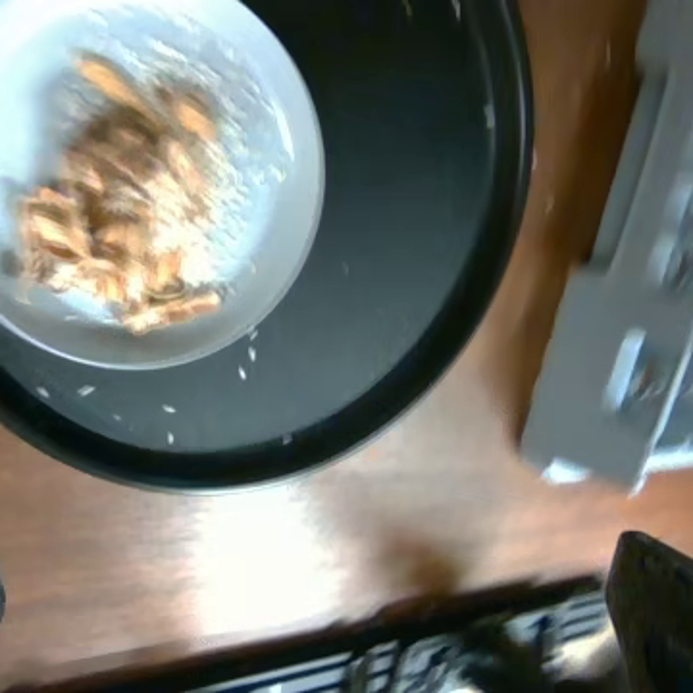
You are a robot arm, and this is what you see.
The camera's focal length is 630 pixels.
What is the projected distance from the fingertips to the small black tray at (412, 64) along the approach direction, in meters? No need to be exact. 0.33 m
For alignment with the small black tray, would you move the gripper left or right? right
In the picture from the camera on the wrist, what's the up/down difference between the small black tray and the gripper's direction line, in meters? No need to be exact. 0.06 m up
